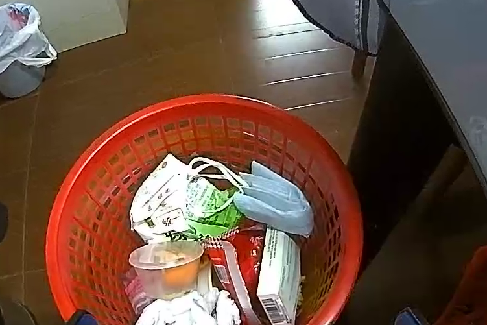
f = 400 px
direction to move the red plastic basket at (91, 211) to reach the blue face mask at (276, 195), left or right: right
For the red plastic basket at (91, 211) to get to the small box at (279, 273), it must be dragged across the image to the right.
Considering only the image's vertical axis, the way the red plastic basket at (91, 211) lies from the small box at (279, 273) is up.
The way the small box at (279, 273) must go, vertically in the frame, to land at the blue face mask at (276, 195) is up.
